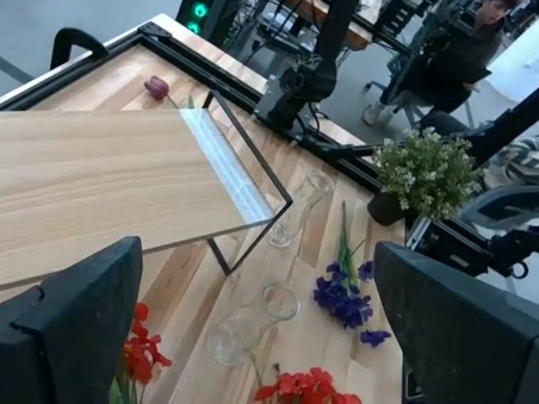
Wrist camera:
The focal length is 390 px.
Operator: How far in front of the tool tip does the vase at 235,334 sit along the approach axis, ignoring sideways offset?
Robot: That'd be 30.4 cm.
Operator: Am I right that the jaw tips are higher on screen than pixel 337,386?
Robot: Yes.
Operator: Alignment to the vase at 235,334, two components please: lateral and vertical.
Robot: Shift it 0.3 cm to the left and 28.2 cm down.
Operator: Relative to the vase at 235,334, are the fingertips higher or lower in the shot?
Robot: The fingertips are higher in the shot.
